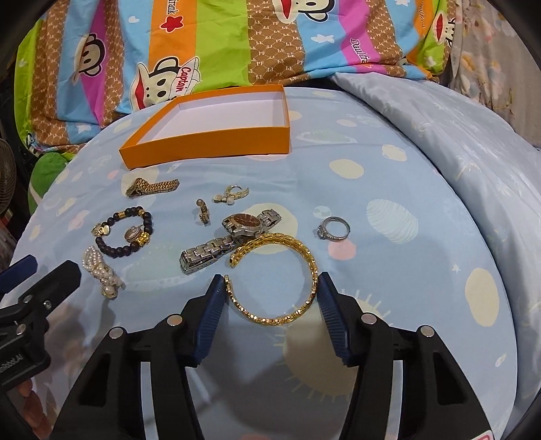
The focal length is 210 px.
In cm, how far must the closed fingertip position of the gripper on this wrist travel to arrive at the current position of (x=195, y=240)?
6.6

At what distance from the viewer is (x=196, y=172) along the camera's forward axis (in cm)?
19.8

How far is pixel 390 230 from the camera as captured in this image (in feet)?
0.477

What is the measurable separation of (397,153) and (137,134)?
1.139 feet

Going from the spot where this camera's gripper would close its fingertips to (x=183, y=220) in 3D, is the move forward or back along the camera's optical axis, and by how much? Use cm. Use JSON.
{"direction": "forward", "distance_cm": 3.1}

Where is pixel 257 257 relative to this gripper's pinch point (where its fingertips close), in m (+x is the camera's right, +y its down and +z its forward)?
(-0.011, -0.017, 0.008)

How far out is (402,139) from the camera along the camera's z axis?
0.244 m

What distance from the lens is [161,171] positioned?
0.204 m

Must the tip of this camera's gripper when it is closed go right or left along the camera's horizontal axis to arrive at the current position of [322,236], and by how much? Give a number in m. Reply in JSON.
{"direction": "right", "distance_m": 0.034}

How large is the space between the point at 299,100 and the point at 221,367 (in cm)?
40.3

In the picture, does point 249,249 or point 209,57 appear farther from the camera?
point 209,57

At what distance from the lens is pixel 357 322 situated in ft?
0.245

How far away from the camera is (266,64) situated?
402 mm

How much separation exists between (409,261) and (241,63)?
55.5 cm

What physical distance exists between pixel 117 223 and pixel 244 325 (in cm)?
15.7

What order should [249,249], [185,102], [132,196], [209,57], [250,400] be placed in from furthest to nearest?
[209,57], [185,102], [132,196], [249,249], [250,400]

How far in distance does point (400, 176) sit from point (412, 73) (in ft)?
2.197

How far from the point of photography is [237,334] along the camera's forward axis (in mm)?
106

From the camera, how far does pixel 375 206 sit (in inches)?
6.36

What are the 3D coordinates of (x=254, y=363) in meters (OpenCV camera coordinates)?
(-0.009, 0.073, 0.096)

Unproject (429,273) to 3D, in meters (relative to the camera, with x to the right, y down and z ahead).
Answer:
(0.116, 0.034, 0.120)

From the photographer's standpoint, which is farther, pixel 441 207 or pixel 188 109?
pixel 188 109

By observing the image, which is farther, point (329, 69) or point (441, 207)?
point (329, 69)

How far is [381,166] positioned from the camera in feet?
0.648

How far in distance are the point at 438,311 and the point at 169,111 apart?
0.454 m

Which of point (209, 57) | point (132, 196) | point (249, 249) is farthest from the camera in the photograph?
point (209, 57)

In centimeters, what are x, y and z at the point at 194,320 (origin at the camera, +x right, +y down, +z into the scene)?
(-3.3, 3.9, 7.8)
